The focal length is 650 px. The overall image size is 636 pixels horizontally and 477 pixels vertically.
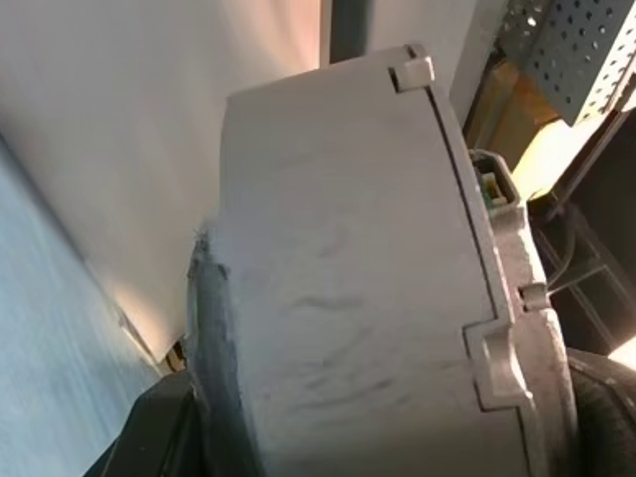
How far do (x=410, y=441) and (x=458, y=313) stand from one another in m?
0.015

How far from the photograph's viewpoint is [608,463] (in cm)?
7.3

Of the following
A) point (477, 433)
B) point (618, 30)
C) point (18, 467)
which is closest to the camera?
point (477, 433)

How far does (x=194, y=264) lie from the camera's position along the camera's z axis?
3.50 inches

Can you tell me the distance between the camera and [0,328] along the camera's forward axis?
0.404 metres

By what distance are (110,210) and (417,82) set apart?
2.523 ft

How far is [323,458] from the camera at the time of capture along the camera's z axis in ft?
0.231

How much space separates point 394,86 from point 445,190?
0.023 meters

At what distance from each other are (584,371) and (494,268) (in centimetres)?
2.1

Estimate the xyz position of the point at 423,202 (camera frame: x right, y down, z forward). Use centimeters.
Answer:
(1.3, -0.4, 8.1)

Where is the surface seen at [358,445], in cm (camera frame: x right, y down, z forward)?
(0.5, 2.3, 7.0)

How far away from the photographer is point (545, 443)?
75mm

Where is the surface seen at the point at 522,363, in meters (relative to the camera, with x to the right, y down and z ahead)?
(0.025, 0.015, 0.076)

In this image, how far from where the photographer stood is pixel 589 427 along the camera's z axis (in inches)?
3.06

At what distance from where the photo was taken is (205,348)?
80mm

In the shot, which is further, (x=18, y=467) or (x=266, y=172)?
(x=18, y=467)

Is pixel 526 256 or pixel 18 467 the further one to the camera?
pixel 18 467

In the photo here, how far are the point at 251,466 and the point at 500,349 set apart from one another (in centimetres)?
3.2

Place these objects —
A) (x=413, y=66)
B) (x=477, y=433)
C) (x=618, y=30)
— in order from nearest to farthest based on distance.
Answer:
(x=477, y=433) → (x=413, y=66) → (x=618, y=30)

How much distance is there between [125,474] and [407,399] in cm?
3.2

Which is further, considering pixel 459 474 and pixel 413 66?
pixel 413 66

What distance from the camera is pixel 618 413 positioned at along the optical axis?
7.1 cm

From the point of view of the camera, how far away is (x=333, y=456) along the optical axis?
0.070m
